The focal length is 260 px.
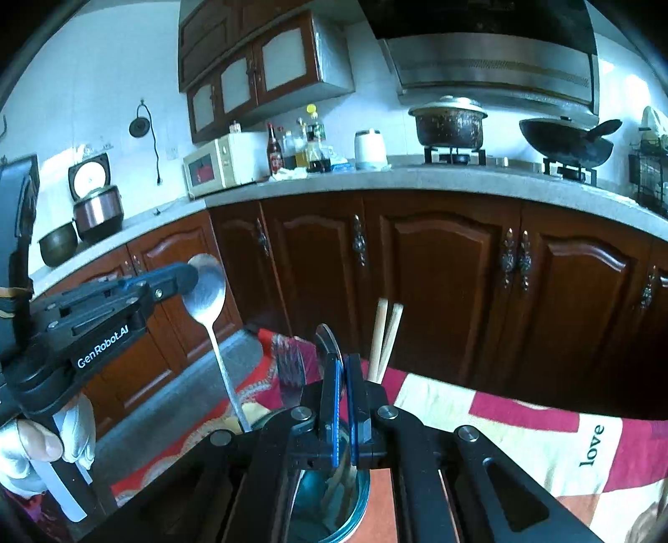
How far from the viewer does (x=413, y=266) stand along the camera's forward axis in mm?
657

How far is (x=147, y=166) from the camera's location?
1.095 m

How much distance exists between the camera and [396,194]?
583mm

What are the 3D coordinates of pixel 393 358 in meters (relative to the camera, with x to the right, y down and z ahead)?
(0.199, 0.213, 0.861)

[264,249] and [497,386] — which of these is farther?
[264,249]

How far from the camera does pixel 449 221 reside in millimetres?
547

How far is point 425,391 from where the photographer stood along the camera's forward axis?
11.71 inches

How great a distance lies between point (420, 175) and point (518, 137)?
2.215 ft

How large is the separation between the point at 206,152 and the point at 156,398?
129.8 centimetres

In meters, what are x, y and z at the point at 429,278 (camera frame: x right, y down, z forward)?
(0.246, -0.047, 0.648)

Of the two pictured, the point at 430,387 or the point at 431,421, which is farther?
the point at 430,387

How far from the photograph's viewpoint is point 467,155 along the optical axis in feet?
2.125

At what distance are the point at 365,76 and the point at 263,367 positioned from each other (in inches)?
50.16

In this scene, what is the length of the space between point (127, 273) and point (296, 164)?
33.40 inches

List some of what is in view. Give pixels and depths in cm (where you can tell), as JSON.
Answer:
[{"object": "grey countertop", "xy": [418, 180], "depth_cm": 52.1}, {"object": "microwave", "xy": [217, 165], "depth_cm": 111.5}, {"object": "clear glass jar", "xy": [334, 501]}, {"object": "spoon", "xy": [207, 288], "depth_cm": 16.7}, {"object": "fork", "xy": [290, 368]}]

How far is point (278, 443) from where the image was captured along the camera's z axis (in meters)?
0.064

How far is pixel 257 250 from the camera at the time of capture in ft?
3.203
